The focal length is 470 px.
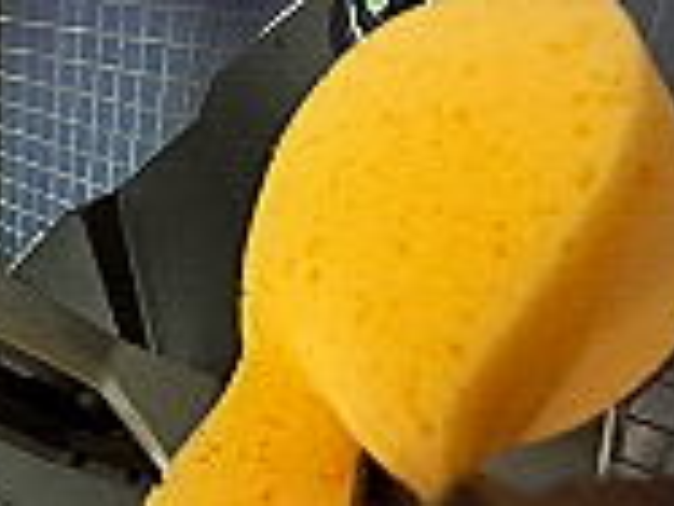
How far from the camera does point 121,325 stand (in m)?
0.46

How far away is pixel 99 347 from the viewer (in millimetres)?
263

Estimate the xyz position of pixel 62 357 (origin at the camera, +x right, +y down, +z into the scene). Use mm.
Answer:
(-149, 57, 248)

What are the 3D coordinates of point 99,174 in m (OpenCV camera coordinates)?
(-0.430, -0.142, 0.838)

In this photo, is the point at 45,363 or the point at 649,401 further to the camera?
the point at 649,401

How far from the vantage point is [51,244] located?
0.50 metres

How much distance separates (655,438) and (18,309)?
607 mm

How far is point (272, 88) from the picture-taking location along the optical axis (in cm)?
32.6

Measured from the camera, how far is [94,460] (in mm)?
259

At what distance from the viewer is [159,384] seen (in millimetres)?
275

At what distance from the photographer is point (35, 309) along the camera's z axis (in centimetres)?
24.6

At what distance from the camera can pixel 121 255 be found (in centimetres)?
48.4

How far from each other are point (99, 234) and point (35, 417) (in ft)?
0.89

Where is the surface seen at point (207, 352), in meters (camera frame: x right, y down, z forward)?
(-0.119, 0.091, 0.427)

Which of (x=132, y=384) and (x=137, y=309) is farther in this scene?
(x=137, y=309)

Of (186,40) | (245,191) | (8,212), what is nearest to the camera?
(245,191)

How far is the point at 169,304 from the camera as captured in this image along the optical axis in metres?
0.45

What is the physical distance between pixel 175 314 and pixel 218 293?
68mm

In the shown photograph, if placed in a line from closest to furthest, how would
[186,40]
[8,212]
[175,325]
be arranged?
1. [175,325]
2. [186,40]
3. [8,212]

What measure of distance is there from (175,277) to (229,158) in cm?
15.4

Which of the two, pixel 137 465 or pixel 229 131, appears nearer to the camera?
pixel 137 465

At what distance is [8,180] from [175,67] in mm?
536

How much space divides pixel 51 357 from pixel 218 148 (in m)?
0.18
